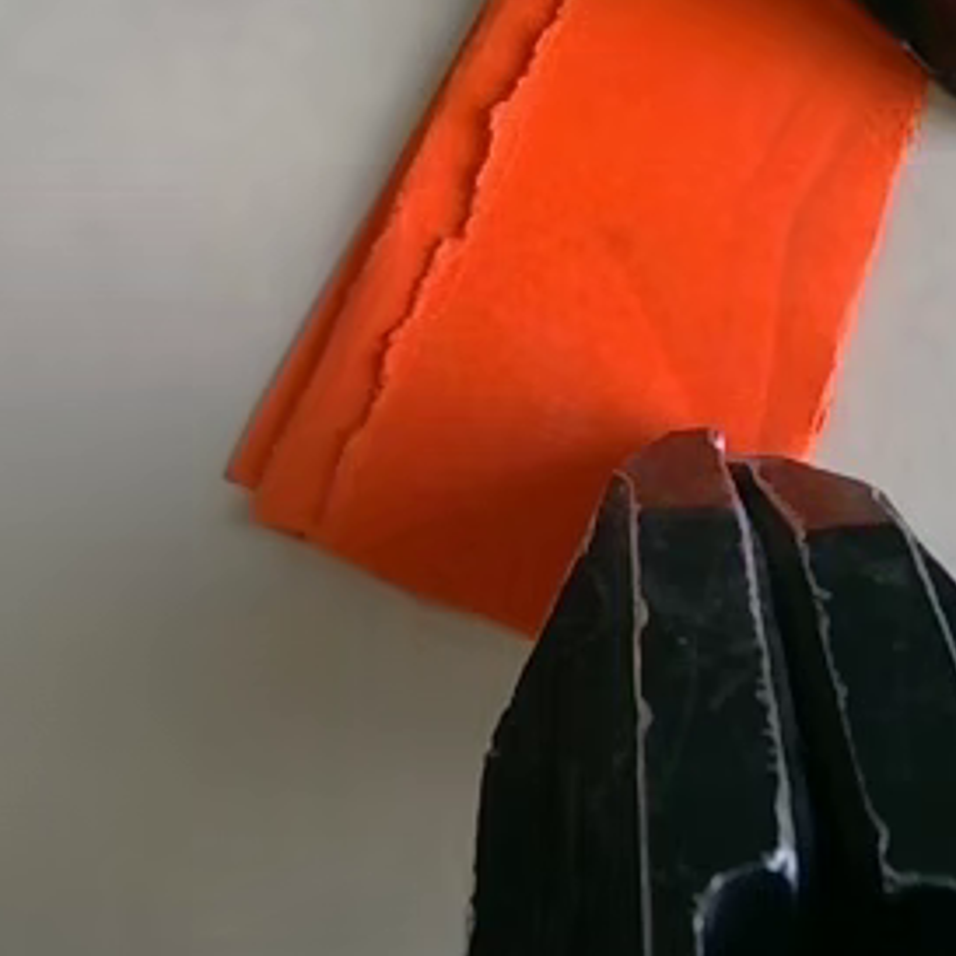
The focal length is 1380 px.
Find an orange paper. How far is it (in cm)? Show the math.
Pixel: (614, 246)
Opposite edges: (443, 94), (850, 312)
Apparent span = √((850 − 443)² + (312 − 94)²) = 462 px
Actual span ≈ 3.9 cm
Distance = focal length × actual span ÷ apparent span = 1380 × 3.9 ÷ 462 = 11.6 cm
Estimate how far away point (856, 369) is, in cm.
11.0
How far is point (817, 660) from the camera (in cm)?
6.9
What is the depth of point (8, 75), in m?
0.120
